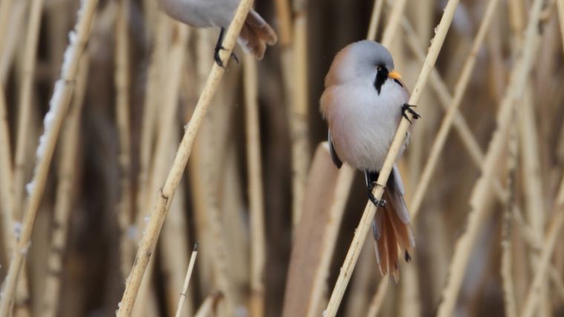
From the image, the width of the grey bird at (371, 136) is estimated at 5.5 cm.
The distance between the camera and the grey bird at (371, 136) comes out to 73.5 cm.
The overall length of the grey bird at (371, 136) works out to 14.5 cm.
